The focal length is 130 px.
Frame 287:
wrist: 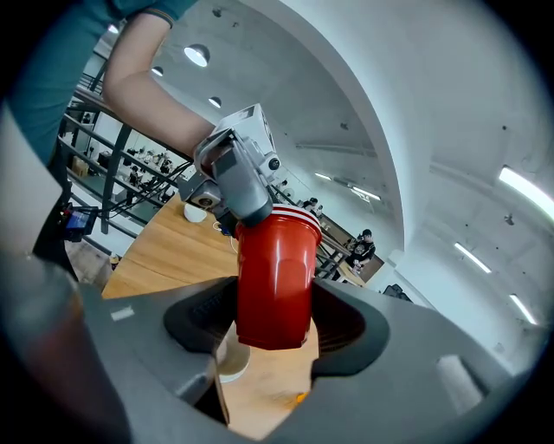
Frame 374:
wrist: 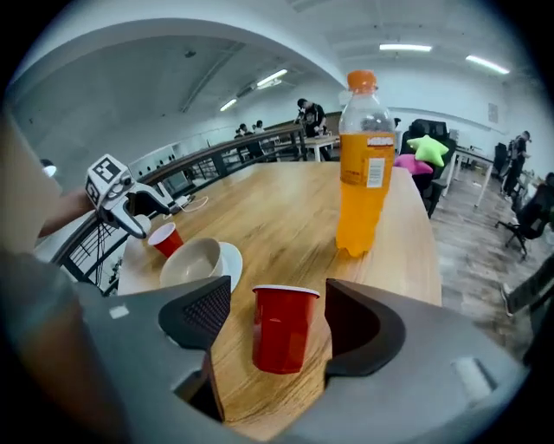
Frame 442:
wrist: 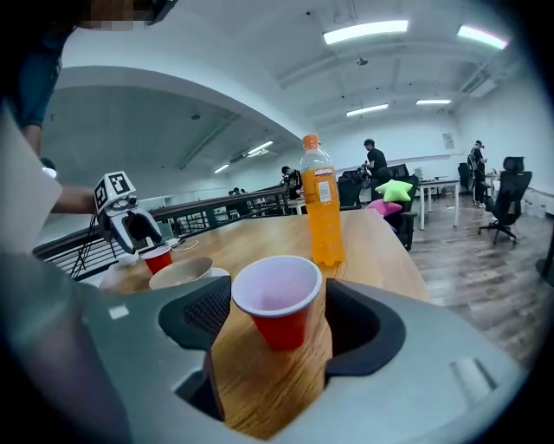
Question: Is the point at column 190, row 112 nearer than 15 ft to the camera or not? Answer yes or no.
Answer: Yes

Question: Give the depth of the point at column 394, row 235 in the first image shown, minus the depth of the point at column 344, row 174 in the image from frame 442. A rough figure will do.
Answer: 6 ft

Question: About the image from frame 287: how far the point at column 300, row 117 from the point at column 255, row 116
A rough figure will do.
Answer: About 17 ft

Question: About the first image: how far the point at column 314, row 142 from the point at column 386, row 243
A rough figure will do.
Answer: About 17 ft

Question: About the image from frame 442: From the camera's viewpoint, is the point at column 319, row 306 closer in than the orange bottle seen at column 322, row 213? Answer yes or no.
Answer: Yes

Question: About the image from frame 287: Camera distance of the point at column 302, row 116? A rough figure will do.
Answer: About 12 ft

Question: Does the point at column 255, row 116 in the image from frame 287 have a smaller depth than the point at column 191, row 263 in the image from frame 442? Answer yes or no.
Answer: Yes

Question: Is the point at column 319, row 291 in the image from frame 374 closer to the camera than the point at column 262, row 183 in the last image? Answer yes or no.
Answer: Yes

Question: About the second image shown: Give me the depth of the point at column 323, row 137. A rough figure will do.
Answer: About 7 ft

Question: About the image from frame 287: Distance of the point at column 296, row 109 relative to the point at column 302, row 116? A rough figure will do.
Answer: About 1 ft

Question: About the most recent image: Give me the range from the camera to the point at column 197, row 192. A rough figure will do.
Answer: About 20 ft

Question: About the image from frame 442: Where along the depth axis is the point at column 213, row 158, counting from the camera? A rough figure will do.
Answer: About 19 ft

